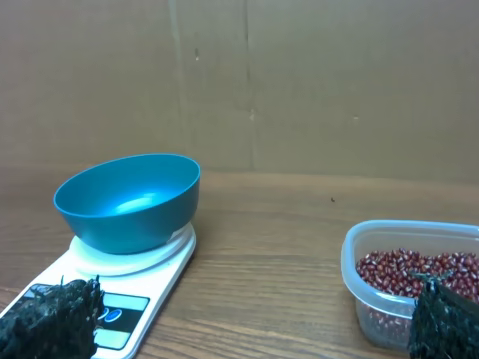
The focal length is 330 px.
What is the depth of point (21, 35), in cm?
65.7
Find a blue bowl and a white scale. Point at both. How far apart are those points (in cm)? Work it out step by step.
Blue bowl: at (127, 201), depth ≈ 45.2 cm
White scale: at (138, 275), depth ≈ 35.0 cm
Offset in the image plane ≈ 9.1 cm
Depth offset = 45.2 - 35.0 = 10.2 cm
Distance = sqrt(offset in the image plane^2 + depth offset^2) = sqrt(9.1^2 + 10.2^2) = 13.7 cm
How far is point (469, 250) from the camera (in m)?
0.316
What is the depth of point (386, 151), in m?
0.579
